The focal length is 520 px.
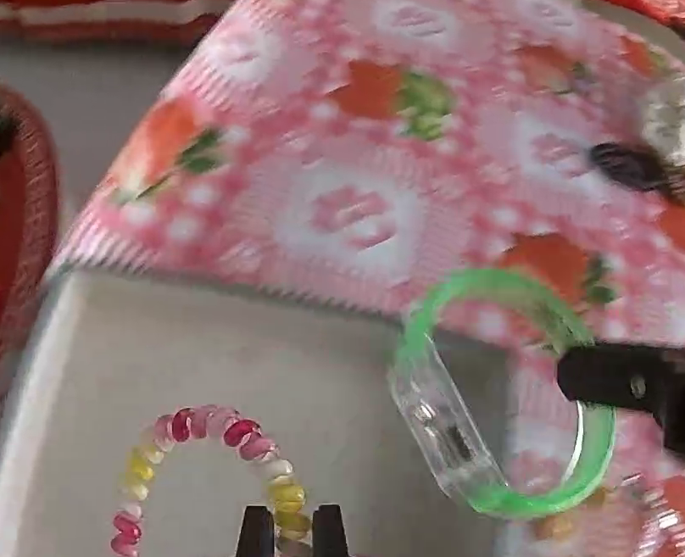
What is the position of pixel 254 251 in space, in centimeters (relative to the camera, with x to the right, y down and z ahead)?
(-4.7, -1.5, 28.0)

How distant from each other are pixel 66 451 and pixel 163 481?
4.8 cm

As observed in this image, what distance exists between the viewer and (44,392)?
20.0 cm

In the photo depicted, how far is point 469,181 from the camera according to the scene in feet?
1.095

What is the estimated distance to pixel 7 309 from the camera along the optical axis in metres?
0.445

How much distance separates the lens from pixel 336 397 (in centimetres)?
23.7

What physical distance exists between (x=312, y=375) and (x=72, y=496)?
0.406 feet

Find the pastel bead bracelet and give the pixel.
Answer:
(203, 486)

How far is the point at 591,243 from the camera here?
32.8cm

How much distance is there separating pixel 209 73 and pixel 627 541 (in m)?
0.385

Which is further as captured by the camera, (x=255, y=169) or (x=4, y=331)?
(x=4, y=331)

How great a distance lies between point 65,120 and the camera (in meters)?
1.014

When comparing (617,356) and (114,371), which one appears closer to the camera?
(617,356)

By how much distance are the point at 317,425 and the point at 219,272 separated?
0.320 ft

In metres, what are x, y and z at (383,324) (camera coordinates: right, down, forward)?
(0.018, 0.020, 0.234)

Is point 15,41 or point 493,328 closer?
point 493,328

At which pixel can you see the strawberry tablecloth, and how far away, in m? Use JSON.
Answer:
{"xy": [373, 146], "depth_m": 0.336}

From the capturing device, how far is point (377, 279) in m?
0.283

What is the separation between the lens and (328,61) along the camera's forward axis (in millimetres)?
381
